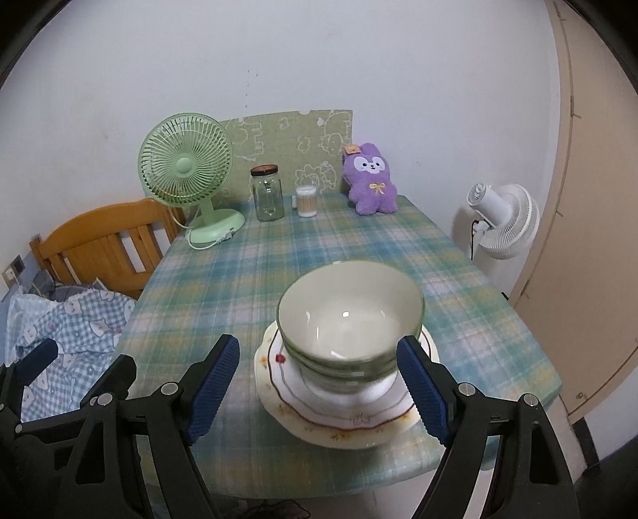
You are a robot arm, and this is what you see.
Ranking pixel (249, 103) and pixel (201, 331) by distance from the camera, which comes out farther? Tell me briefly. Probably pixel (249, 103).
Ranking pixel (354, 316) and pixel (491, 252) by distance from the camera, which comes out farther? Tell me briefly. Probably pixel (491, 252).
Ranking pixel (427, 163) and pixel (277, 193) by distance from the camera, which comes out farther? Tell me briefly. Probably pixel (427, 163).
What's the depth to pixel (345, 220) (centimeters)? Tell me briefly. Maybe 61.0 cm.
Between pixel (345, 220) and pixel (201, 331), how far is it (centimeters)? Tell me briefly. Around 42.7 cm, point to point.
